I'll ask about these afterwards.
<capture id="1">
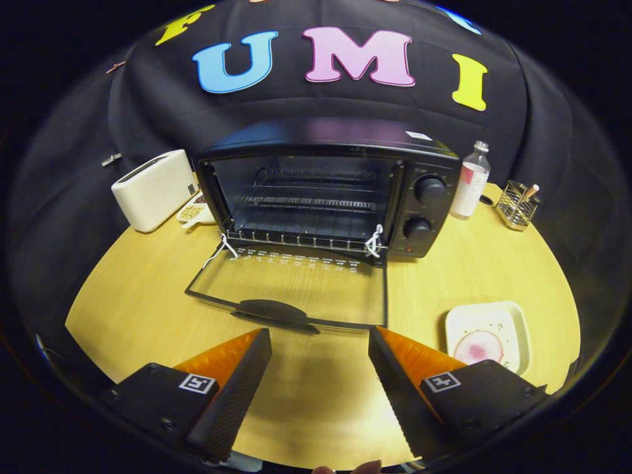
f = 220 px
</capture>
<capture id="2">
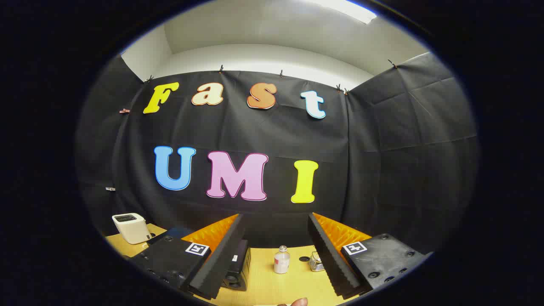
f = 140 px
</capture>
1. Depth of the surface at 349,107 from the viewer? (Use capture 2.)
Looking through the camera, the surface at 349,107 is about 97.8 centimeters away.
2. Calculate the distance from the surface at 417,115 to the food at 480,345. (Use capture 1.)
The direct distance between the surface at 417,115 and the food at 480,345 works out to 75.7 centimeters.
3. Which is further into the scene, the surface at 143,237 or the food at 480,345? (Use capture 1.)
Of the surface at 143,237 and the food at 480,345, the one with the larger depth is the surface at 143,237.
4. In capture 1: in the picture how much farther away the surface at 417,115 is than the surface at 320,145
The surface at 417,115 sits deeper in the scene than the surface at 320,145, by 35.5 centimeters.
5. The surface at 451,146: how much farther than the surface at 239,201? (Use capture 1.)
Behind the surface at 239,201, at a greater camera distance, sits the surface at 451,146, by 28.0 centimeters.
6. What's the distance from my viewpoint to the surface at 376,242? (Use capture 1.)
The range from the camera to the surface at 376,242 is 28.4 centimeters.
